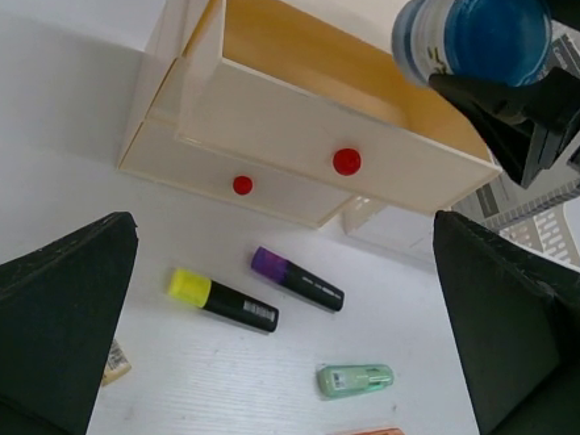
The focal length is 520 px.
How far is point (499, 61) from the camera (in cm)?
26.7
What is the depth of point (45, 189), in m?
0.43
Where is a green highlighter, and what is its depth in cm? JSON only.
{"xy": [339, 381], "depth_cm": 47.1}
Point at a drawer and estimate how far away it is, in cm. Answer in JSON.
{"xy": [284, 90], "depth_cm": 29.5}
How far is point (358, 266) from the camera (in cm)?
58.0
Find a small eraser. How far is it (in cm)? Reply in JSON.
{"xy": [117, 366], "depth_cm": 38.0}
